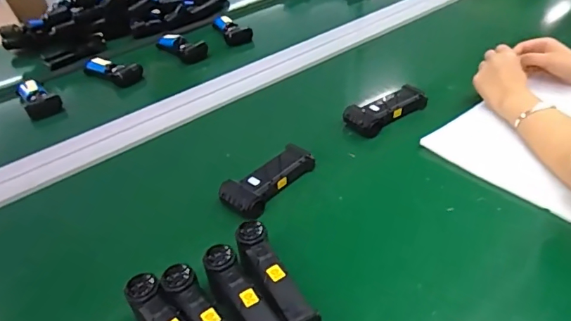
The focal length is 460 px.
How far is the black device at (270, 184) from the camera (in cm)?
72.6
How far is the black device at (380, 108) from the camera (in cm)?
85.5
